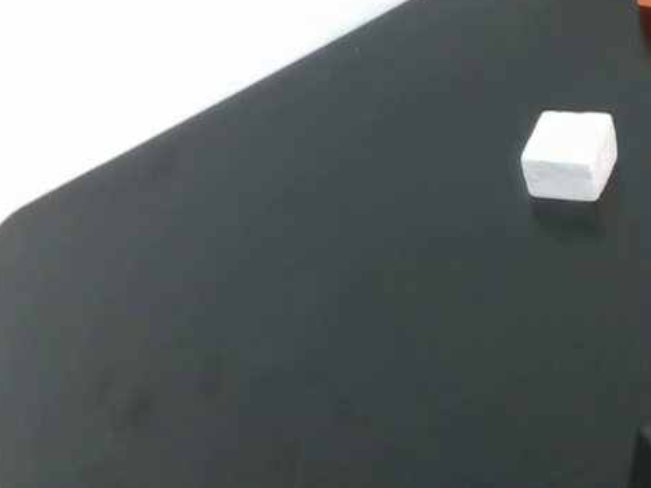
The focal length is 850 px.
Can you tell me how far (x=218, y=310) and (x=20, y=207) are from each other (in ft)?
0.724

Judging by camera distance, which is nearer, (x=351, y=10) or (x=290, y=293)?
(x=290, y=293)

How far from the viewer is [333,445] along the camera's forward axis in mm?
353

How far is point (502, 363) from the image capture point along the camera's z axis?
1.150ft

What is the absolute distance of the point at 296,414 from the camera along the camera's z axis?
373 millimetres

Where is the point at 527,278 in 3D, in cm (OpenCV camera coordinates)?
(9.1, 1.5, 37.9)

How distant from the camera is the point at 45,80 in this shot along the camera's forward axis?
21.79 inches

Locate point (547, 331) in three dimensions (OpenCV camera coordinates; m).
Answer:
(0.094, 0.037, 0.354)

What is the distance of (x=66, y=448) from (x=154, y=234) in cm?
14.5

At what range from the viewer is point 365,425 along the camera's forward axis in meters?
0.354

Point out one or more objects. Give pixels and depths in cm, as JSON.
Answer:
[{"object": "white block", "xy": [570, 155], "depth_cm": 38.9}]

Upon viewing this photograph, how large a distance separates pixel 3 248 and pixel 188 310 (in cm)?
17.8

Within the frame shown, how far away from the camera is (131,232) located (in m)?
0.524

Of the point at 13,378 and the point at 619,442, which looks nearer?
the point at 619,442

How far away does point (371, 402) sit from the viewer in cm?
36.2

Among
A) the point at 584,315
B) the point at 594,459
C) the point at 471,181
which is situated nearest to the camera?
the point at 594,459

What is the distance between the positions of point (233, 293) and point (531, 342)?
166 mm

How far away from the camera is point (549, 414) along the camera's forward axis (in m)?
0.325
